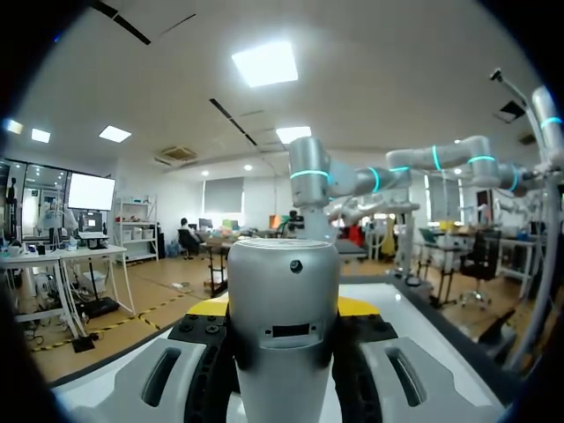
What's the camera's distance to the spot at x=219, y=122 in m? 2.63 meters.
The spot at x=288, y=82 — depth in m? 1.80 meters.
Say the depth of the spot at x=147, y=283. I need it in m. 2.28 meters.
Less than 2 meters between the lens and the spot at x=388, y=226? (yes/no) No.
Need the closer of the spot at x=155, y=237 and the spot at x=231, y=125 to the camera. The spot at x=231, y=125.
